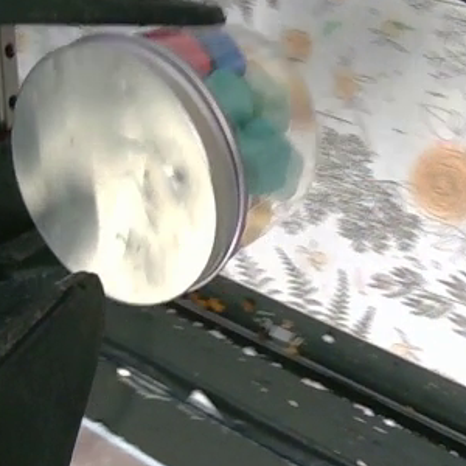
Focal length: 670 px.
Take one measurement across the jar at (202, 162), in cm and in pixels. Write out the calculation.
Physical size ≈ 10.2 cm
Edge pixels: (17, 177), (316, 153)
Apparent size = √((316 − 17)² + (177 − 153)²) = 300 px
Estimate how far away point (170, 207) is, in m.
0.19
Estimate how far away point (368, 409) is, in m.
0.41
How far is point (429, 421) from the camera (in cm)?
41.8
